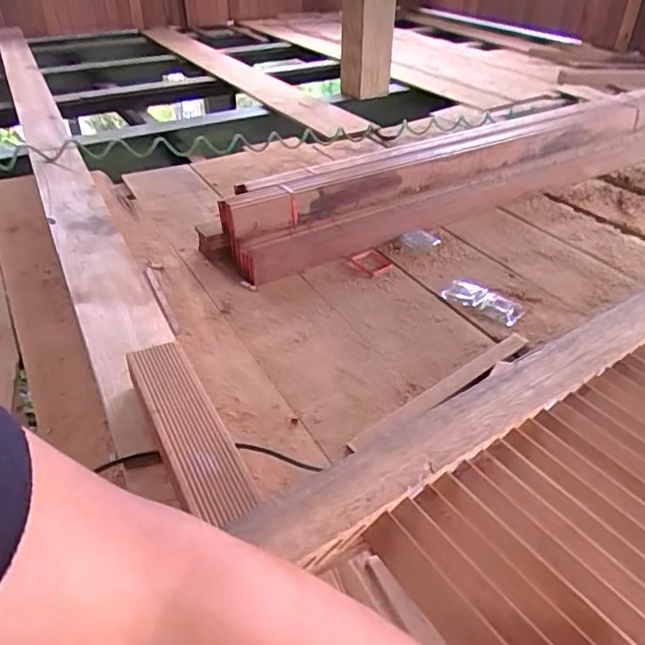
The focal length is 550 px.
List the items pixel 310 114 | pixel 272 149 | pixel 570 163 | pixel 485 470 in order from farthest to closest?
pixel 310 114 → pixel 272 149 → pixel 570 163 → pixel 485 470

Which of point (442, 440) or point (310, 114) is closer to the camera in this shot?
point (442, 440)

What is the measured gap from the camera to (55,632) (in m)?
0.19

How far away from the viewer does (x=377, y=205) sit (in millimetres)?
1192

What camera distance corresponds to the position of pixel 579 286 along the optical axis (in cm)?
108.4

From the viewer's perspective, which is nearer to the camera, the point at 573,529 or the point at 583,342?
the point at 573,529

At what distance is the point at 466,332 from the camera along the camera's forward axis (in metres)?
0.97

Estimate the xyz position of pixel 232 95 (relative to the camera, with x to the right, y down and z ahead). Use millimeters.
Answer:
(-376, -944, 2293)

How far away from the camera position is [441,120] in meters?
1.90

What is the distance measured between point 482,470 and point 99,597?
403 mm

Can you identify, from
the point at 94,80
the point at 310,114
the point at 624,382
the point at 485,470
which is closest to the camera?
the point at 485,470

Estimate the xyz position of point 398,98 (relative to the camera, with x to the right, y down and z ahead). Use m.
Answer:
(0.303, -0.896, 2.202)

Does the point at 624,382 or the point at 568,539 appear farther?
the point at 624,382

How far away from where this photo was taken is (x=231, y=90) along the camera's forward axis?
7.454 feet

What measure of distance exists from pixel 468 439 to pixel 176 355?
14.63 inches

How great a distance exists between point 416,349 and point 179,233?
62.6 centimetres

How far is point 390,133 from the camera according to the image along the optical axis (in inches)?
69.87

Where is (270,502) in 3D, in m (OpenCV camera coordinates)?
(-0.045, 0.155, 0.473)

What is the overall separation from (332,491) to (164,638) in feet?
0.89

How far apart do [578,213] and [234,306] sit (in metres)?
0.87

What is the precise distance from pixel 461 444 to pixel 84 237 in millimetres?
819

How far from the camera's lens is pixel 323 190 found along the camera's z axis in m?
1.14

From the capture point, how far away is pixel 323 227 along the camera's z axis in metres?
1.13
